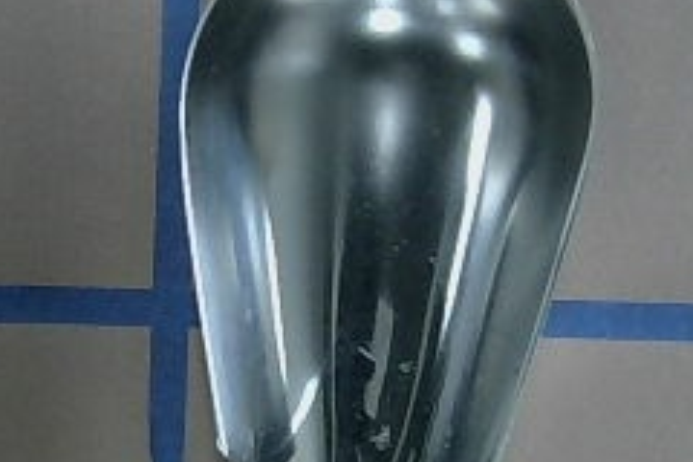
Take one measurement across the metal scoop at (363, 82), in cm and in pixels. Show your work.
Actual size ~ 9.5 cm
Endpoints: (186, 82), (593, 82)
Size in pixels = 593 - 186 = 407 px
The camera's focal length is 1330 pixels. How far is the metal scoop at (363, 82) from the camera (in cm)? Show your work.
Depth = focal length * actual size / size in pixels = 1330 * 9.5 / 407 = 31.0 cm
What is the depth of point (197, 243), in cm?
32.3
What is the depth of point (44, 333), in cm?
35.5
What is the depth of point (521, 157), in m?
0.318
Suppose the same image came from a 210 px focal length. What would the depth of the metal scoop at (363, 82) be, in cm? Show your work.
Depth = focal length * actual size / size in pixels = 210 * 9.5 / 407 = 4.9 cm
